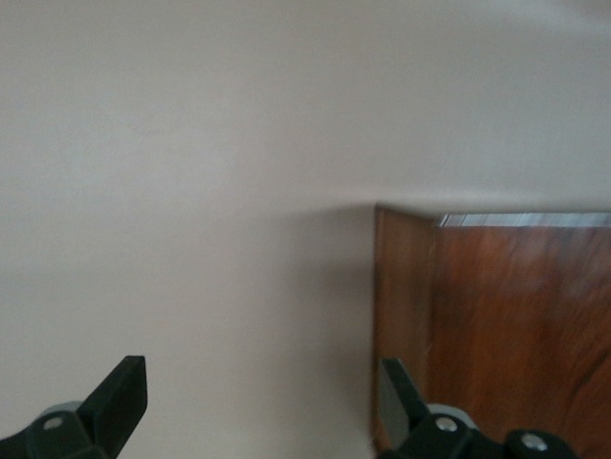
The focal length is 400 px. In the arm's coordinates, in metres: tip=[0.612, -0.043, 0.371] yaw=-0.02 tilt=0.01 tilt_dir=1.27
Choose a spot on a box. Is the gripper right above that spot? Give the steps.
Box: at (519, 328)
Going straight down, the gripper lands at: (279, 253)
Gap right in the picture ≈ 0.208 m
Gap up in the picture ≈ -0.040 m
Picture right, in the arm's axes = (cos(yaw), sin(yaw)) = (cos(-0.02), sin(-0.02)) = (1.000, -0.020)
Picture up, in the arm's axes = (-sin(yaw), cos(yaw)) = (0.020, 1.000)
Move = gap right * picture right + gap up * picture up = 0.208 * (1.000, -0.020) + (-0.040) * (0.020, 1.000) = (0.207, -0.044) m
Target = tip + move = (0.612, -0.043) + (0.207, -0.044) = (0.819, -0.087) m
Length of the move = sqrt(0.207^2 + (-0.044)^2) = 0.212 m
Lined up (within 0.02 m)? 0.212 >= 0.02, so no
